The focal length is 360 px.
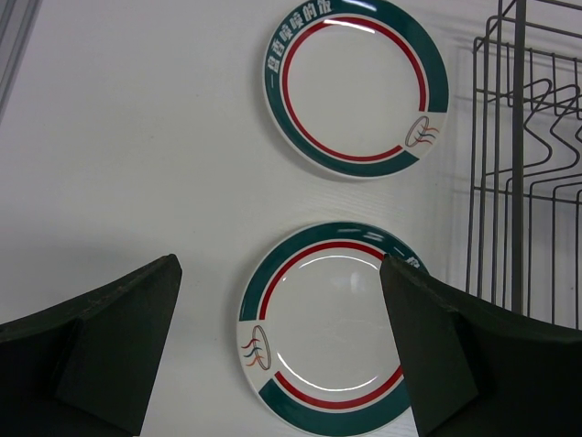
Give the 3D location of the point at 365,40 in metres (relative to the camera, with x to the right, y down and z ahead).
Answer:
(0.081, -0.193, 0.387)

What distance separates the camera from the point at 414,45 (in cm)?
39.1

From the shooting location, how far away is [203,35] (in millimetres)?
361

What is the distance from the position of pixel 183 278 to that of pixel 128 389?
0.23 metres

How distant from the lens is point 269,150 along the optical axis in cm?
35.8

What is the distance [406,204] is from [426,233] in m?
0.04

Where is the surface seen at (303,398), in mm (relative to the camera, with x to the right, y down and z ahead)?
(12, 166, 330)

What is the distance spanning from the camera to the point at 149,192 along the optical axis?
0.34 meters

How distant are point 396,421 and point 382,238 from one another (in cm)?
18.0

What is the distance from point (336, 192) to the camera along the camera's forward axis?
0.36 meters

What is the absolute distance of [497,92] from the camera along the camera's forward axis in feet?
1.25

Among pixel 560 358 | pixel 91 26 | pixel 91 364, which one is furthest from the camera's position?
pixel 91 26

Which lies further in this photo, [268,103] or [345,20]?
[345,20]

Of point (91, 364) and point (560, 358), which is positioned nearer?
point (560, 358)

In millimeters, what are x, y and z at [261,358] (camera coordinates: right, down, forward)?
(-27, 128, 326)

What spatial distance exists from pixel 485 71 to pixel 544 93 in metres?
0.08

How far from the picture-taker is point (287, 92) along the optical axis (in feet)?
1.20

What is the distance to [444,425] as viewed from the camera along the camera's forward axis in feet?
0.29

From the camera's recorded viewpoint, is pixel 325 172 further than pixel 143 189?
Yes

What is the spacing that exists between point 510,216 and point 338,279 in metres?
0.21

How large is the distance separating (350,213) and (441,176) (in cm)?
11.1

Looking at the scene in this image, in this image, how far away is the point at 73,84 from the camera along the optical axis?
0.34 meters

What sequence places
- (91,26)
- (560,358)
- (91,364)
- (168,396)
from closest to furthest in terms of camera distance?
(560,358)
(91,364)
(168,396)
(91,26)
